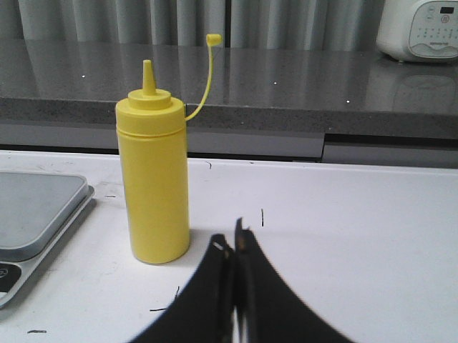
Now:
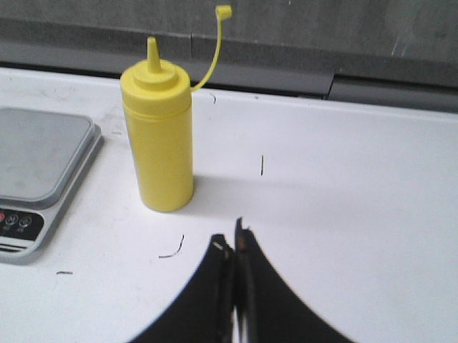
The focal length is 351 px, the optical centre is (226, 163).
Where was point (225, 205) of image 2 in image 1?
hidden
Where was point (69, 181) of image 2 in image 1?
[55, 234]
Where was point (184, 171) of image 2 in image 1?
[179, 211]
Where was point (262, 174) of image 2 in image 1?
[263, 225]
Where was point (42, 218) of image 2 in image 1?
[20, 269]
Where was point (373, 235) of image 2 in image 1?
[394, 277]
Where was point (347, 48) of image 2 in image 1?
[333, 109]
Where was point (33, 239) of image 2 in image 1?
[7, 291]
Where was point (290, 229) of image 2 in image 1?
[301, 274]
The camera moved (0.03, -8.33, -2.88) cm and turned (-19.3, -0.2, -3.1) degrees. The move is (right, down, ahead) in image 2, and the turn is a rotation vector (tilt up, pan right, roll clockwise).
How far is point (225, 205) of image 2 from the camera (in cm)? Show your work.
In image 1: hidden, so can't triangulate
Depth by eye ≈ 42.4 cm
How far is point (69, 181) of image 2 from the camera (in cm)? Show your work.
In image 1: (55, 234)
Lens distortion: small
Without the rotation = (55, 234) rotated by (19.3, 0.2, 3.1) degrees = (57, 105)
Parallax in y = 105 - 181 = -76 px
Pixels from centre = 105 - 163 = -58 px
Depth = (focal length · move down - pixels from centre · move ahead) / parallax = (351 · (-8.33) - (-58) · (-2.88)) / (-76) = (-2923.83 - 167.04) / (-76) = -3090.87 / (-76) = 40.7 cm
